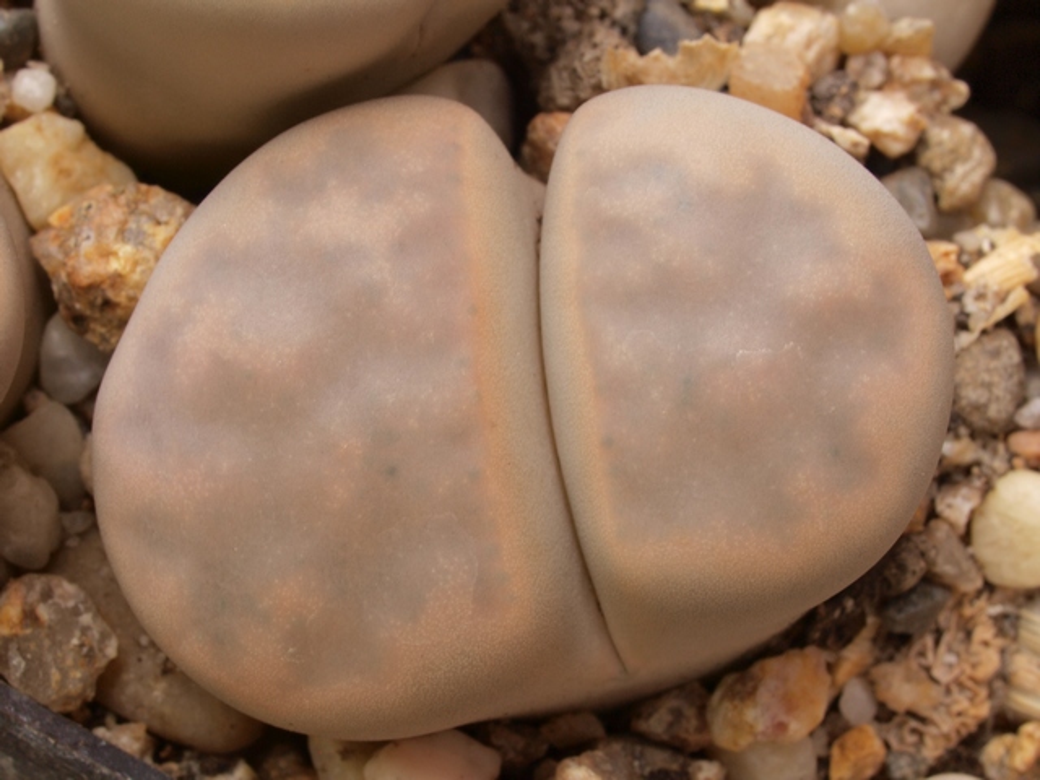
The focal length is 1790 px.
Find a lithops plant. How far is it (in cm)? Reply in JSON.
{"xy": [517, 411], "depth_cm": 5.1}
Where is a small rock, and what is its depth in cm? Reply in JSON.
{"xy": [150, 667], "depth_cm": 5.6}
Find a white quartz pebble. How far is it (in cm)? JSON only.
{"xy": [69, 363], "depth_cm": 5.8}
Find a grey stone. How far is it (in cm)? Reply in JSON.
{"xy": [990, 382], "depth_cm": 6.1}
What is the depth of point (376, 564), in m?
0.050
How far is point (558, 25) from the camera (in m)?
0.063
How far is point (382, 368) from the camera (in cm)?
5.1
